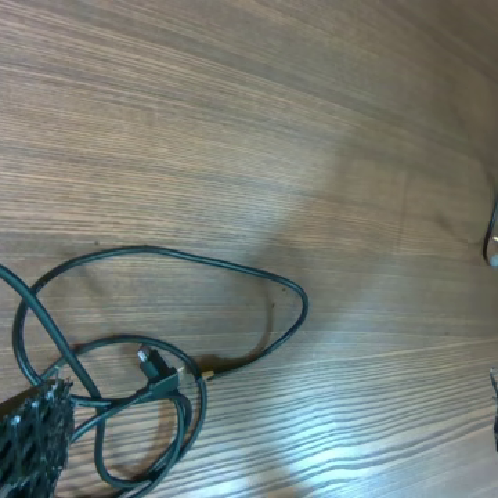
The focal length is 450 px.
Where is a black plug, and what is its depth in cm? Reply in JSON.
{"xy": [162, 375], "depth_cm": 35.5}
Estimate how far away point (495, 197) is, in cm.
65.2
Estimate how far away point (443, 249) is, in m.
0.584
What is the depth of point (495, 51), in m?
0.627
